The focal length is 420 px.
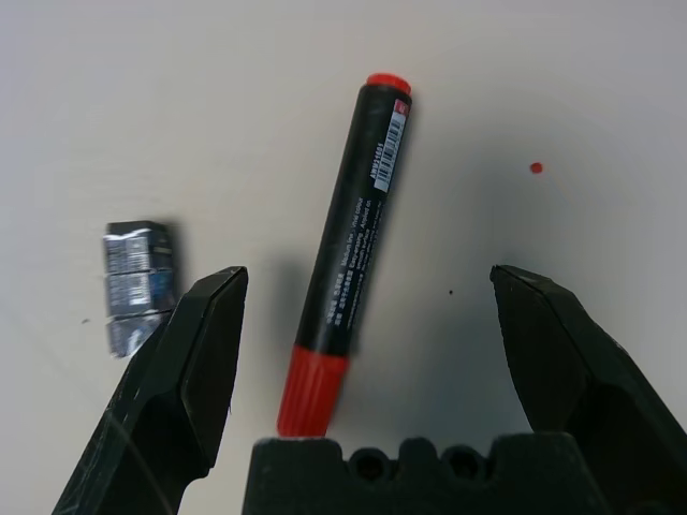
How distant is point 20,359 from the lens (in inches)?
5.86

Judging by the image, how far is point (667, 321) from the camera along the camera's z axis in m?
0.146

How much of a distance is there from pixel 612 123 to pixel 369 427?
0.140m

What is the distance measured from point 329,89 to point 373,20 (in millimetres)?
31

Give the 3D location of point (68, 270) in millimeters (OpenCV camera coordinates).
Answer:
(-97, 5, 151)

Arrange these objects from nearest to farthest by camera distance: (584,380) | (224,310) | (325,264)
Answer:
(584,380)
(224,310)
(325,264)

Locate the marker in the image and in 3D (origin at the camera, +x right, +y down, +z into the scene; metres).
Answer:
[349, 236], at (0.004, -0.007, 0.136)

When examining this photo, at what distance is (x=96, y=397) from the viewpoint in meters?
0.148

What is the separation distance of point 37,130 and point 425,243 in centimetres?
14.8

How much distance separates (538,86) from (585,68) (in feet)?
0.062

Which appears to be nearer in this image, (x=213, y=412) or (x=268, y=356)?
(x=213, y=412)

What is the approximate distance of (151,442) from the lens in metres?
0.072

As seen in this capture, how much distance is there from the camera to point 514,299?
0.359ft

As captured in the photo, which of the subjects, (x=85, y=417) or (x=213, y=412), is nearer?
(x=213, y=412)

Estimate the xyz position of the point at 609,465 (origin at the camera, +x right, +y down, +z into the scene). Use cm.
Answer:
(4.9, 3.7, 7.5)

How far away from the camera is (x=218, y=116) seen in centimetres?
15.4

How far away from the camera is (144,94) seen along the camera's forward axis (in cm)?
15.4

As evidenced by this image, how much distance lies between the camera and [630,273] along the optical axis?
14.8 centimetres
